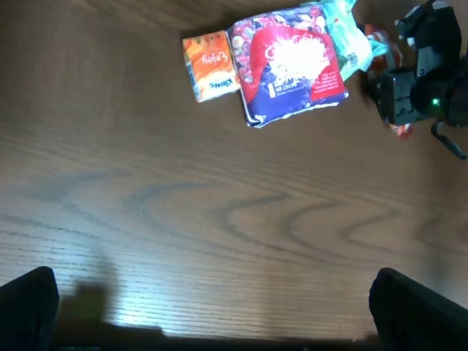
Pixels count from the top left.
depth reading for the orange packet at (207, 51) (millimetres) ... 385
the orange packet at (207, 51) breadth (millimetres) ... 54
